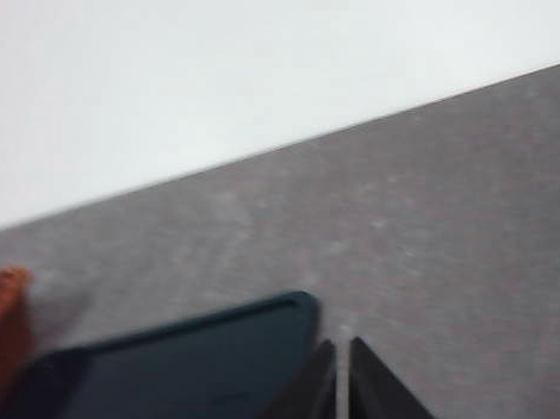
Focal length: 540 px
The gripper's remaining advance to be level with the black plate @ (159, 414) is 7.4 in.
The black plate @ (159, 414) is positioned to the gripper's left.
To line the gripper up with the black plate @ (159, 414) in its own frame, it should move 4.8 in left and 6.9 in down.
